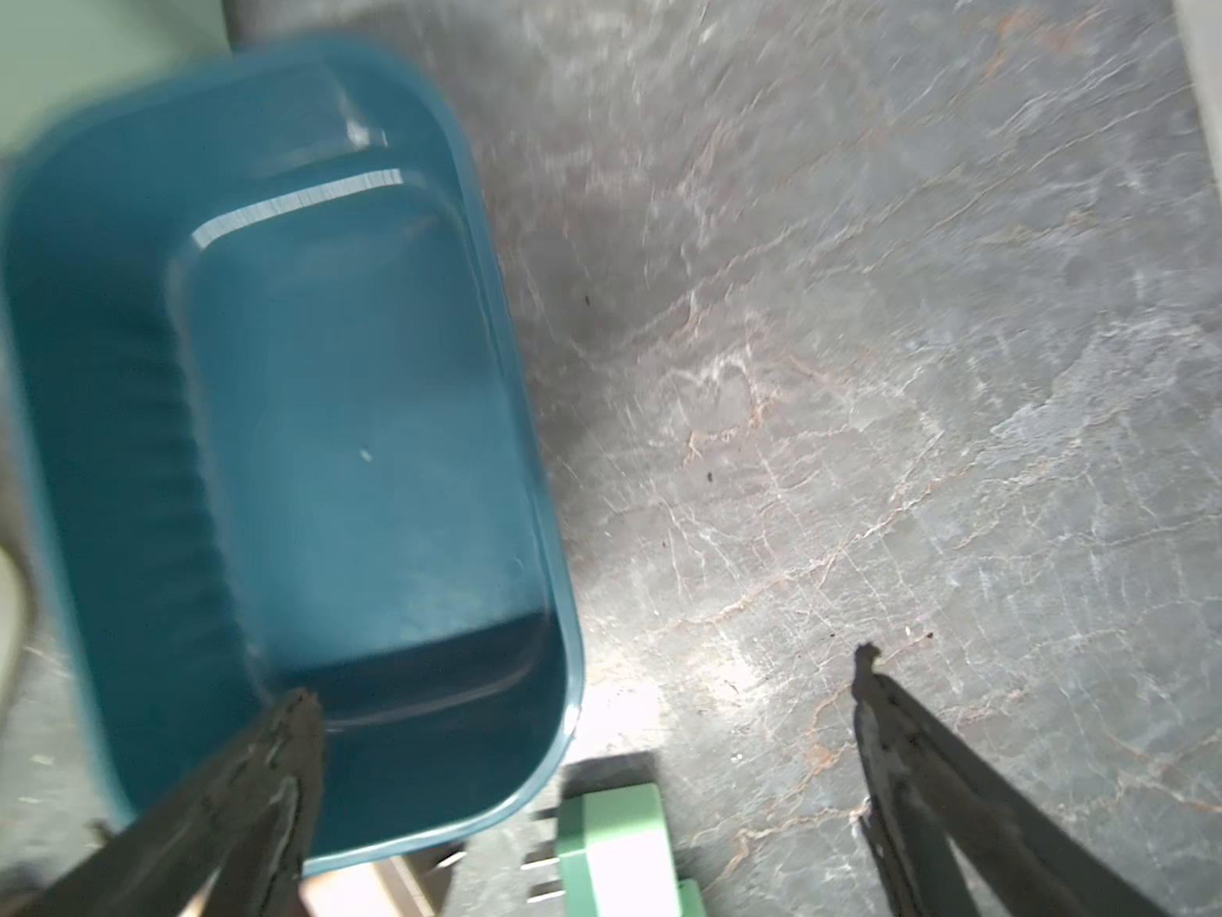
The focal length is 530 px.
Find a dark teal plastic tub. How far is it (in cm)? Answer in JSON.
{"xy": [289, 483], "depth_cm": 23.5}
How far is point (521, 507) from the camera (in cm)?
23.2
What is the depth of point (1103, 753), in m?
0.226
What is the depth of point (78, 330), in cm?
19.9
